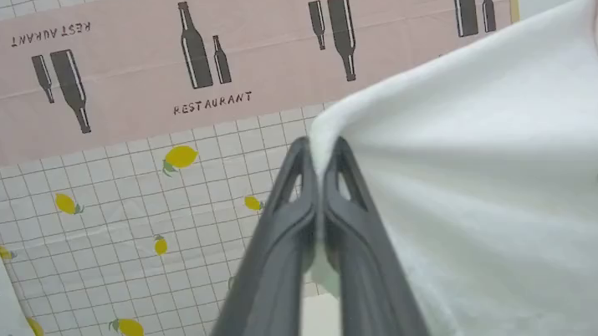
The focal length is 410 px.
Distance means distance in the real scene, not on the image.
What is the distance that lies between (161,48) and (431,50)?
59.3cm

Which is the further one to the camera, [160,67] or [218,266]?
[218,266]

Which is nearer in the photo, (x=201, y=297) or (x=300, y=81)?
(x=300, y=81)

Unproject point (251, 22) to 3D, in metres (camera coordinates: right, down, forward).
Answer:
(-0.103, -0.315, 0.850)

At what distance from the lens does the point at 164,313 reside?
1.063m

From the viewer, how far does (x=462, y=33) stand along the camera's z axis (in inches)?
34.78

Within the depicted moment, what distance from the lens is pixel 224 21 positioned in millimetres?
846

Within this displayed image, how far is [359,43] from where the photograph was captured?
34.55 inches

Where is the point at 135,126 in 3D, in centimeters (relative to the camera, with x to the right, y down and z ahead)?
(-36.3, -9.3, 90.6)

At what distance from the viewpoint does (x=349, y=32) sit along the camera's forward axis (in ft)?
2.853

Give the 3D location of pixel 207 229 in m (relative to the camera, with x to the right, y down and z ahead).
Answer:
(-0.216, 0.143, 0.992)

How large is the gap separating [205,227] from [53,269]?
15.09 inches

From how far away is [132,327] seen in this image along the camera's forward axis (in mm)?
1071

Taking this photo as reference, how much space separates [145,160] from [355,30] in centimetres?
55.5

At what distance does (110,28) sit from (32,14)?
163 millimetres

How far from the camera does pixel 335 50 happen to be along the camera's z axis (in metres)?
0.880

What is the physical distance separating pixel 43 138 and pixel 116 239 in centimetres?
28.4

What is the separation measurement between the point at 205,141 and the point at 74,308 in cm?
54.4

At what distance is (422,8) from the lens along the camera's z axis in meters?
0.864

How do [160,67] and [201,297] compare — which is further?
[201,297]

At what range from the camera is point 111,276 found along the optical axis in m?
1.020
